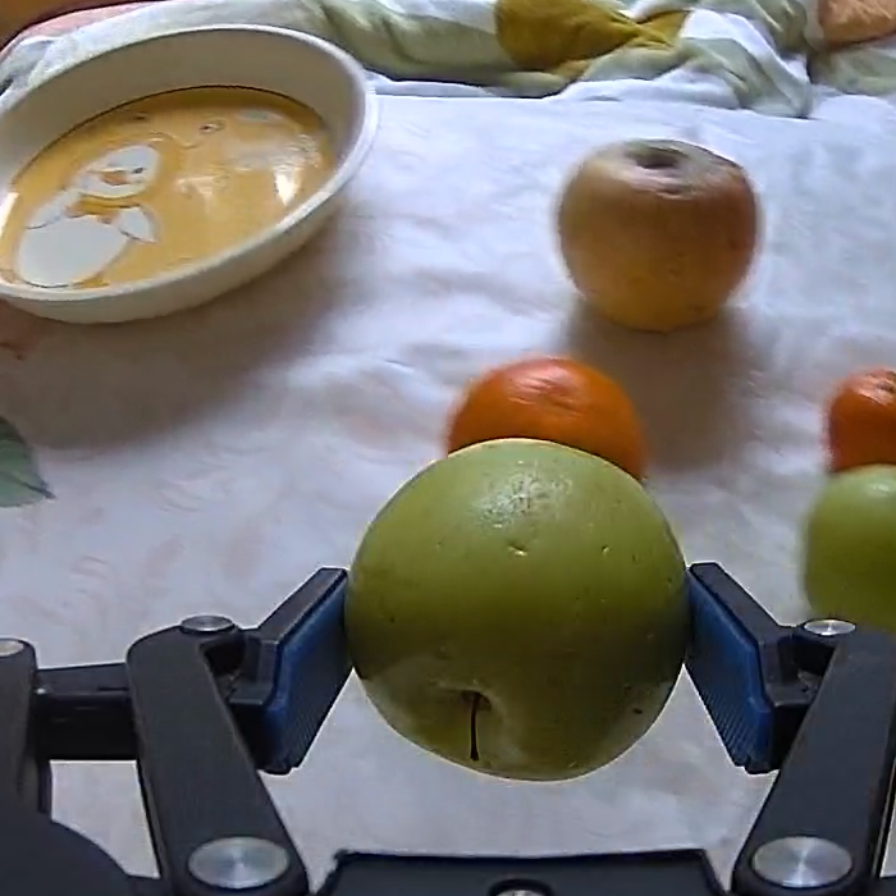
The estimated width of the yellow-brown apple located at x=658, y=233 is 0.07m.
Measured from the camera, the farther of the cream oval dish and the yellow-brown apple located at x=658, y=233 is the cream oval dish.
The estimated depth of the green apple located at x=886, y=553 from the camera is 0.23m.
Straight-line distance, the yellow-brown apple located at x=658, y=233 to the green apple located at x=886, y=553: 0.12m.
